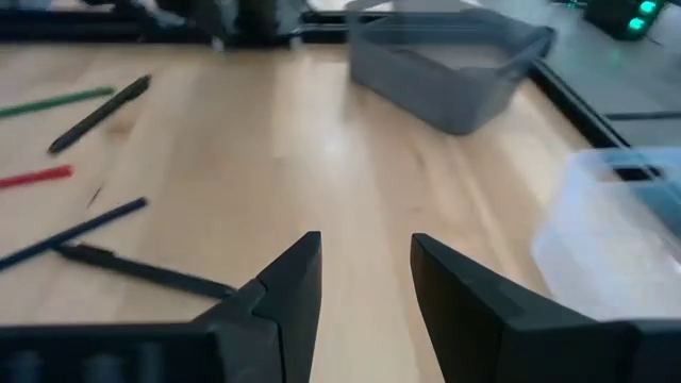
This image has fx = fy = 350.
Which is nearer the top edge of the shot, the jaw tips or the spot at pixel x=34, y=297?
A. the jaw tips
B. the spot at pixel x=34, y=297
A
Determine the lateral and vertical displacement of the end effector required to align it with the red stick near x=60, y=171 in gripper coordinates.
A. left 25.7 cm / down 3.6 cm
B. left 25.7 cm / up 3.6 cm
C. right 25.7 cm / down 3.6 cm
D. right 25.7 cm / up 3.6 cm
A
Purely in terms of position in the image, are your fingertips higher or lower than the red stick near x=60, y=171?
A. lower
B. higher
A
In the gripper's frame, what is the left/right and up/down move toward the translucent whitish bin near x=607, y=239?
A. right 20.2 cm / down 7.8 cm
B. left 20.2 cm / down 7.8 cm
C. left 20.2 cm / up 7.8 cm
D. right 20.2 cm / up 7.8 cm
A
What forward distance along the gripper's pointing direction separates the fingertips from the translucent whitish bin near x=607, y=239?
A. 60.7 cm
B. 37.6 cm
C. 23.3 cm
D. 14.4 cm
D
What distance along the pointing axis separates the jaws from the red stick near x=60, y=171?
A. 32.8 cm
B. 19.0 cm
B
